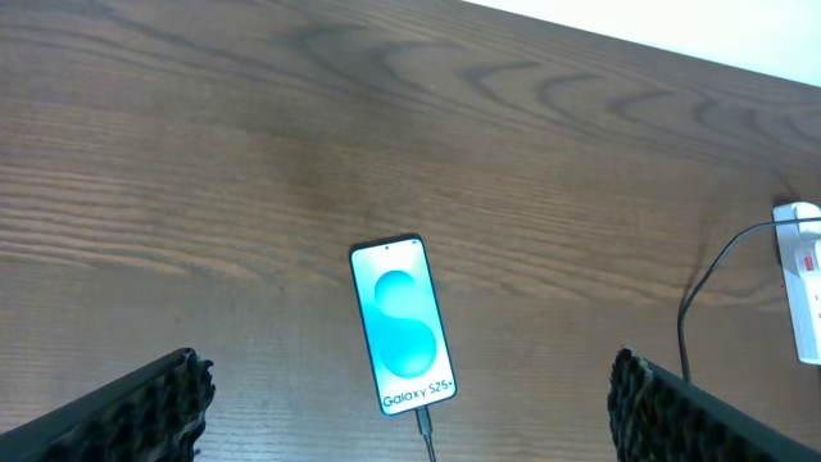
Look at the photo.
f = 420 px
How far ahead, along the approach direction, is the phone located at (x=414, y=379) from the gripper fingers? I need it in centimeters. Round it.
22 centimeters.

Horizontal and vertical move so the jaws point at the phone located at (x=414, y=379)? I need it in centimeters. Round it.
0 centimeters right, then 22 centimeters down.

